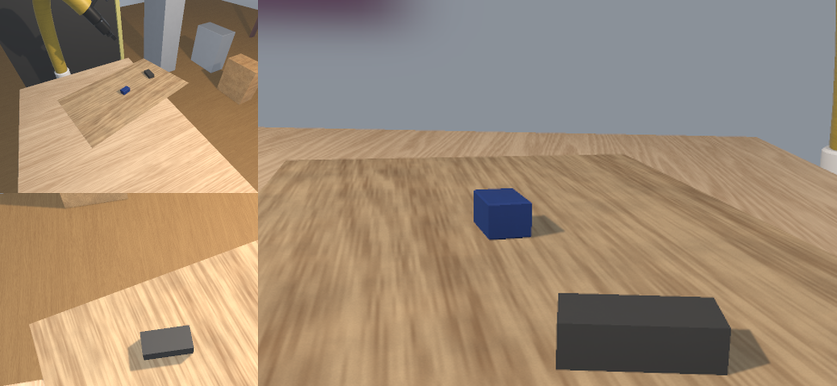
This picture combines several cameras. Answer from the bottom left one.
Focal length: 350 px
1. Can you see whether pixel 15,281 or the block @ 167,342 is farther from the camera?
Pixel 15,281
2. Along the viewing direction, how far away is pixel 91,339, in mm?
482 mm
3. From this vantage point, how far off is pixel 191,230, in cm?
168.9 cm
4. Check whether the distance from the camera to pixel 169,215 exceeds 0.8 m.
Yes
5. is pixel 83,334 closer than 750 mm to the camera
Yes
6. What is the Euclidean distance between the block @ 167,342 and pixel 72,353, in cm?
13.2 cm
